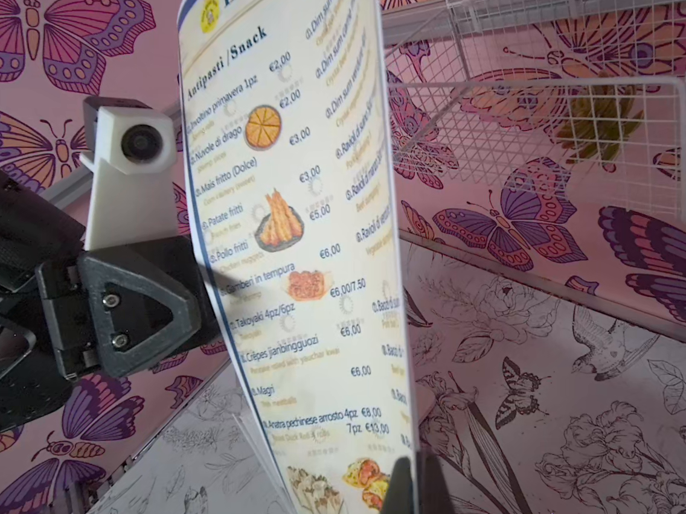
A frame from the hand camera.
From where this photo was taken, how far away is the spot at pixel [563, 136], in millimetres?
about 431 millimetres
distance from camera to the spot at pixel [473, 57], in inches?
about 18.1 inches
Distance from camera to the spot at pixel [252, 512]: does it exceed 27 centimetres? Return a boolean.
true
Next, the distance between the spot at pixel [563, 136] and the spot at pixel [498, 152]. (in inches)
about 4.2 inches
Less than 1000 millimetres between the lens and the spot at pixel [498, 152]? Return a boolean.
true
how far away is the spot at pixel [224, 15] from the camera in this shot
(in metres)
about 0.174 metres
